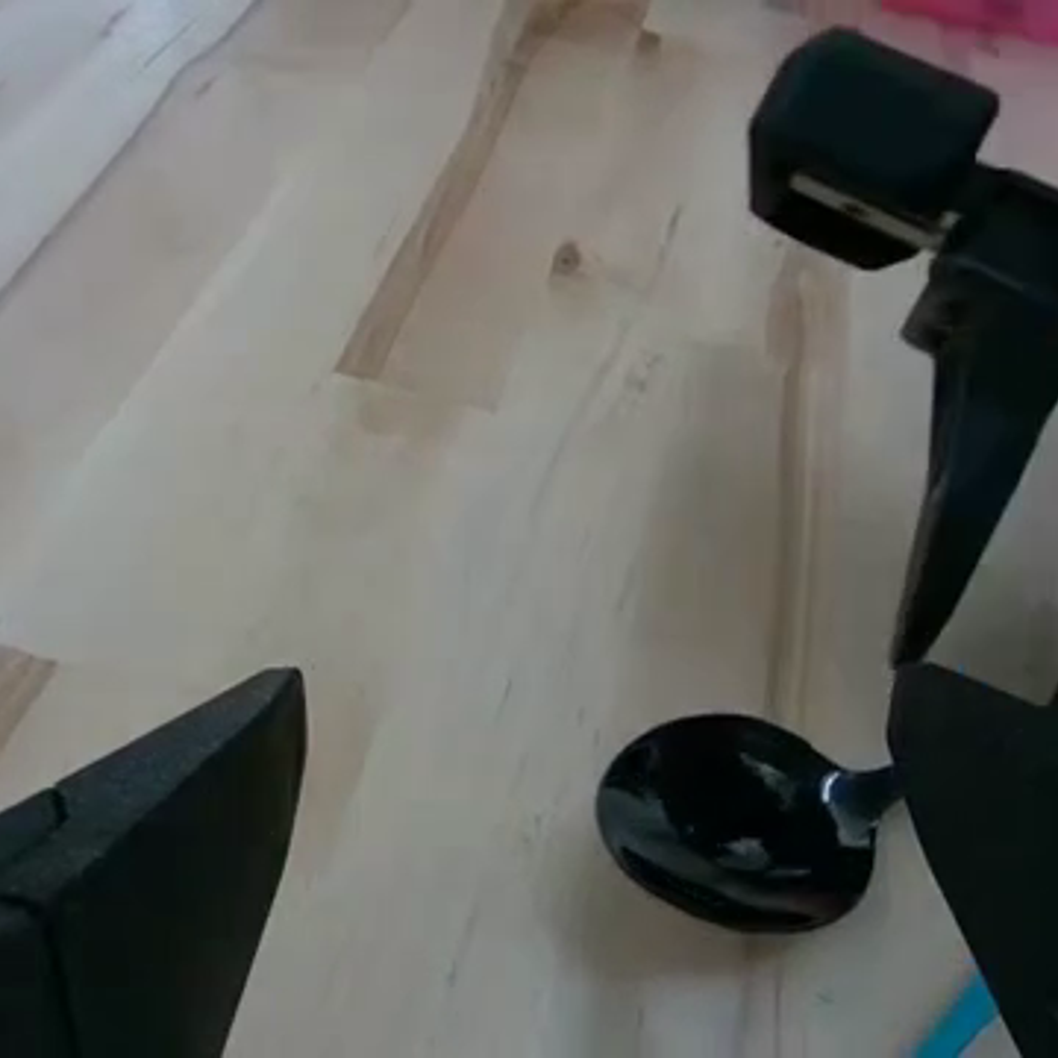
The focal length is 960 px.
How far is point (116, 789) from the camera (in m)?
0.07
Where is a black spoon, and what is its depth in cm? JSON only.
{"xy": [736, 821], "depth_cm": 15.8}
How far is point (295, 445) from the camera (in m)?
0.23
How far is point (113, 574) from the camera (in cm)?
20.3
